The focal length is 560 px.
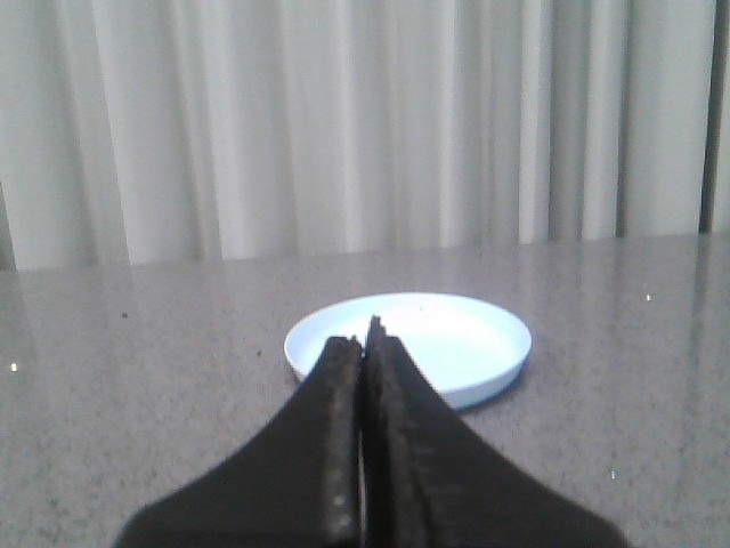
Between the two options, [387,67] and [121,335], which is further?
[387,67]

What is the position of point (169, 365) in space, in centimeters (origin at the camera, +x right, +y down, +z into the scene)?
(-15.6, 9.3, 44.6)

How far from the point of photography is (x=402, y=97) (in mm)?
741

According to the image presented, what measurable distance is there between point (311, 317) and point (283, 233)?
32.7 centimetres

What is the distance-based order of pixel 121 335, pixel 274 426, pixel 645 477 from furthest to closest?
pixel 121 335 → pixel 645 477 → pixel 274 426

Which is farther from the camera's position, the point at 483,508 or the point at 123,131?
the point at 123,131

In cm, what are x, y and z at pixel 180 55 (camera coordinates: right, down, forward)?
(-24.2, -25.2, 73.5)

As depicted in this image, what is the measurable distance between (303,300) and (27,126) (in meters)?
0.46

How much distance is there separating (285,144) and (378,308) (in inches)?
13.32

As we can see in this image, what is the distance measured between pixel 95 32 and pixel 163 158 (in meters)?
0.17

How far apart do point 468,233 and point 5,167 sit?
625 mm

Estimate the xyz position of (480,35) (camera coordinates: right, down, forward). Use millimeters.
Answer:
(147, -273, 722)

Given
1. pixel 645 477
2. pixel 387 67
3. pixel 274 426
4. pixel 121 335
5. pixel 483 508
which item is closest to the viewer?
pixel 483 508

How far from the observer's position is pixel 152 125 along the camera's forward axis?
2.448 feet

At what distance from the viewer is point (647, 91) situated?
74.7cm

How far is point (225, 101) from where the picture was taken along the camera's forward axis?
0.72m

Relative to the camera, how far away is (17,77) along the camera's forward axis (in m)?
0.72

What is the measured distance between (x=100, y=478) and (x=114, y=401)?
0.309ft

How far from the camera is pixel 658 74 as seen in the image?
2.417 feet

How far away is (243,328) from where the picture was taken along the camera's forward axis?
51.8 cm

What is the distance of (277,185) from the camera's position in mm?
768

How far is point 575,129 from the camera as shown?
29.88 inches

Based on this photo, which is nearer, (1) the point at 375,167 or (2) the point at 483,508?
(2) the point at 483,508
